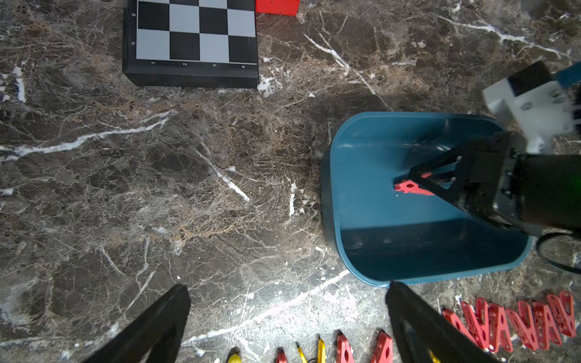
**Question:** Give the horizontal offset in the image from the fingertips to the red clothespin at (x=384, y=348). Round it.
**Answer:** 12 cm right

**Question:** How far forward until the jaws are level with the red clothespin at (x=384, y=348)? Round it.
**Answer:** 7 cm

**Question:** Estimate the straight-line distance from the gripper tips to the black-and-grey checkered board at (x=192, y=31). Round it.
**Answer:** 27 cm

**Question:** From the end effector's own viewpoint, up or down to point at the red clothespin at (x=384, y=348)?
**Answer:** down

